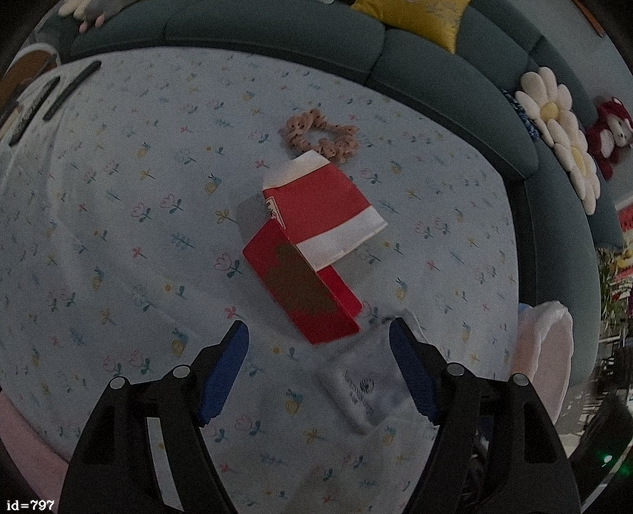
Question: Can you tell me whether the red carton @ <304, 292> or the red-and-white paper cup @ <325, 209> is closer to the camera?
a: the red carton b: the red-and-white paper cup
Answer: a

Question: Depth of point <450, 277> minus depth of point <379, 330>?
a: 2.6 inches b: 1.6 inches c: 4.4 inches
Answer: b

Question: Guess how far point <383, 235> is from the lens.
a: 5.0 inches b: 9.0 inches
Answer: b

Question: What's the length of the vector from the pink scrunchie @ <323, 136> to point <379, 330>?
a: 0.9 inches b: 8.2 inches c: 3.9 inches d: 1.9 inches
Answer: b

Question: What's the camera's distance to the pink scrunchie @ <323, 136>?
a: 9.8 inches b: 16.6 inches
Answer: a

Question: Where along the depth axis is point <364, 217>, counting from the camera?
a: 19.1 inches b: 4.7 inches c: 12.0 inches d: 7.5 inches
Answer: d

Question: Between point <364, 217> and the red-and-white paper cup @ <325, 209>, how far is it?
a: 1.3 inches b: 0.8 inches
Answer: a

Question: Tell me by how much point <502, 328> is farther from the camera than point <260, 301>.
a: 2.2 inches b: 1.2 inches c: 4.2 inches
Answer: a

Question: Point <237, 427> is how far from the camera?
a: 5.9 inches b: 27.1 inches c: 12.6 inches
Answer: a

